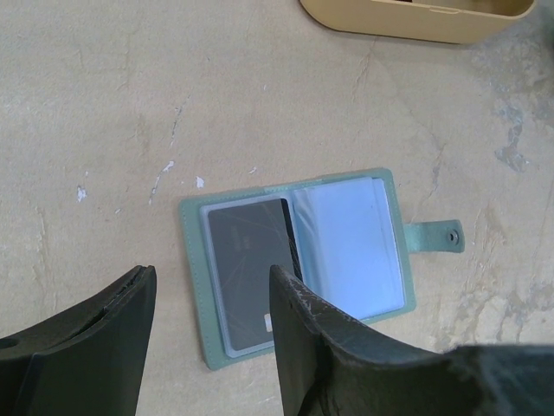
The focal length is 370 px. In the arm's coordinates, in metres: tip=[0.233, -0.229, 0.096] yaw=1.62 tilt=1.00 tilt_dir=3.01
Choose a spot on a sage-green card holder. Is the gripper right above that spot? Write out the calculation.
Sage-green card holder: pixel (320, 225)
Spot straight below the gripper: (179, 271)
Offset right in the image ≈ 0.091 m
Offset up in the image ≈ 0.031 m
Image right, in the arm's axes = (cos(yaw), sin(yaw)) = (cos(1.62), sin(1.62)) = (-0.049, 0.999)
Image up, in the arm's axes = (-sin(yaw), cos(yaw)) = (-0.999, -0.049)
Move = offset right × image right + offset up × image up = 0.091 × (-0.049, 0.999) + 0.031 × (-0.999, -0.049) = (-0.035, 0.089) m
Goal = tip + move = (0.233, -0.229) + (-0.035, 0.089) = (0.198, -0.140) m
Length of the move = √((-0.035)² + 0.089²) = 0.096 m
Lined up (within 0.02 m)? 0.096 ≥ 0.02, so no
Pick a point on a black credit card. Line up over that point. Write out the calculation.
Black credit card: pixel (251, 231)
Spot straight below the gripper: (179, 271)
Offset right in the image ≈ 0.043 m
Offset up in the image ≈ 0.025 m
Image right, in the arm's axes = (cos(yaw), sin(yaw)) = (cos(1.62), sin(1.62)) = (-0.049, 0.999)
Image up, in the arm's axes = (-sin(yaw), cos(yaw)) = (-0.999, -0.049)
Move = offset right × image right + offset up × image up = 0.043 × (-0.049, 0.999) + 0.025 × (-0.999, -0.049) = (-0.027, 0.042) m
Goal = tip + move = (0.233, -0.229) + (-0.027, 0.042) = (0.206, -0.187) m
Length of the move = √((-0.027)² + 0.042²) = 0.050 m
Lined up to begin with (within 0.02 m)? 0.050 ≥ 0.02, so no
